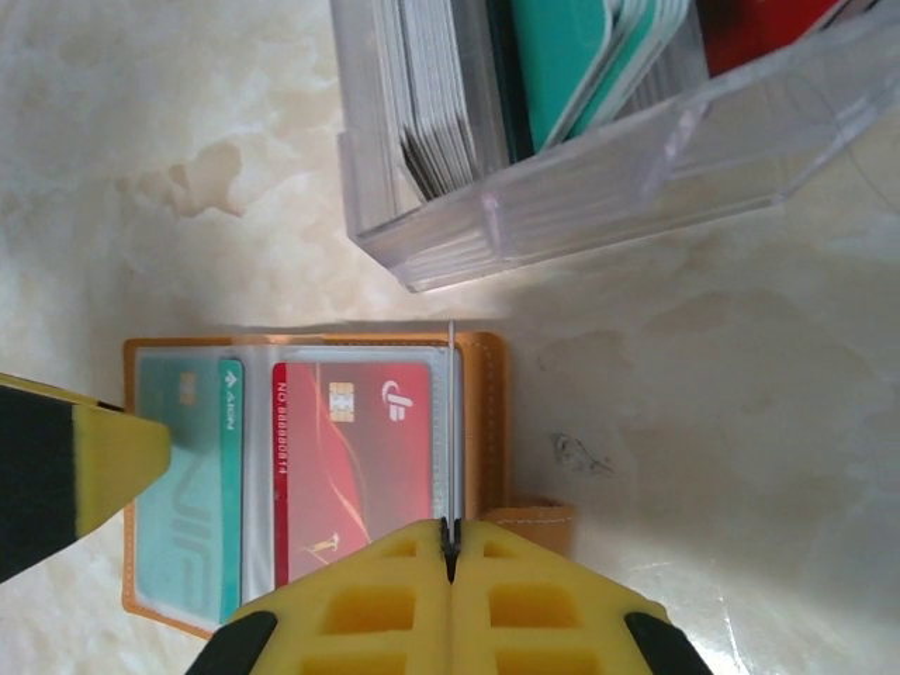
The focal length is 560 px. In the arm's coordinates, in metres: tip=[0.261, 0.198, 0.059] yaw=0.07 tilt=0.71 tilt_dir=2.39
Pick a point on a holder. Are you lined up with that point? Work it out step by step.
Holder: pixel (483, 422)
Where the gripper would land, going straight down: (543, 500)
Error right in the picture ≈ -0.013 m
Error up in the picture ≈ 0.018 m
Picture right, in the arm's axes = (cos(yaw), sin(yaw)) = (cos(0.07), sin(0.07)) = (0.998, 0.070)
Picture up, in the arm's axes = (-sin(yaw), cos(yaw)) = (-0.070, 0.998)
Move = error right × picture right + error up × picture up = -0.013 × (0.998, 0.070) + 0.018 × (-0.070, 0.998) = (-0.014, 0.017) m
New position = tip + move = (0.261, 0.198) + (-0.014, 0.017) = (0.247, 0.215) m
Distance to move = √((-0.014)² + 0.017²) = 0.022 m
Lined up (within 0.02 m)? 0.022 ≥ 0.02, so no
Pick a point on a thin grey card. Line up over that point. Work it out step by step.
Thin grey card: pixel (450, 422)
Where the gripper would land, going straight down: (543, 500)
Error right in the picture ≈ -0.017 m
Error up in the picture ≈ 0.019 m
Picture right, in the arm's axes = (cos(yaw), sin(yaw)) = (cos(0.07), sin(0.07)) = (0.998, 0.070)
Picture up, in the arm's axes = (-sin(yaw), cos(yaw)) = (-0.070, 0.998)
Move = error right × picture right + error up × picture up = -0.017 × (0.998, 0.070) + 0.019 × (-0.070, 0.998) = (-0.018, 0.018) m
New position = tip + move = (0.261, 0.198) + (-0.018, 0.018) = (0.243, 0.216) m
Distance to move = √((-0.018)² + 0.018²) = 0.025 m
Lined up to begin with (within 0.02 m)? 0.025 ≥ 0.02, so no
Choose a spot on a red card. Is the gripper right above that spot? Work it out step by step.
Red card: pixel (352, 463)
Where the gripper would land, going straight down: (543, 500)
Error right in the picture ≈ -0.053 m
Error up in the picture ≈ 0.006 m
Picture right, in the arm's axes = (cos(yaw), sin(yaw)) = (cos(0.07), sin(0.07)) = (0.998, 0.070)
Picture up, in the arm's axes = (-sin(yaw), cos(yaw)) = (-0.070, 0.998)
Move = error right × picture right + error up × picture up = -0.053 × (0.998, 0.070) + 0.006 × (-0.070, 0.998) = (-0.053, 0.002) m
New position = tip + move = (0.261, 0.198) + (-0.053, 0.002) = (0.208, 0.200) m
Distance to move = √((-0.053)² + 0.002²) = 0.053 m
Lined up (within 0.02 m)? 0.053 ≥ 0.02, so no
